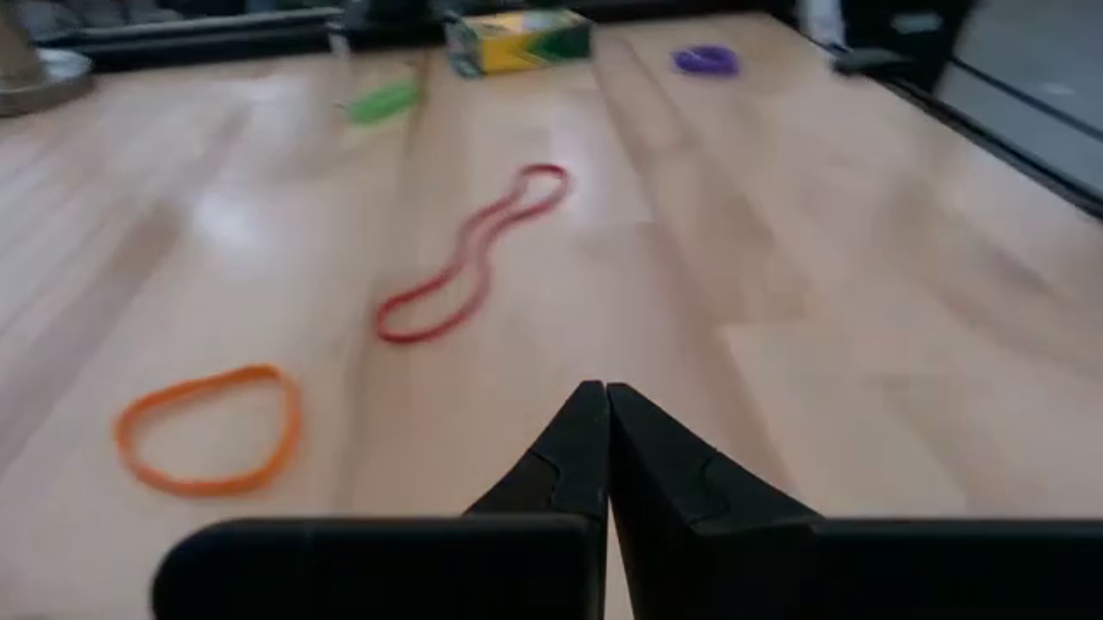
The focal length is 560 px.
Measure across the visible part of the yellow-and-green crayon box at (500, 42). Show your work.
Real size: about 12.8 cm
Edge pixels: (448, 50), (590, 30)
Apparent size = sqrt((590 - 448)^2 + (50 - 30)^2) = 143 px
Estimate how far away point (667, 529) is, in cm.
6.5
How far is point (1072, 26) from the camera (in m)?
2.851
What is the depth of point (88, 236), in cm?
29.6
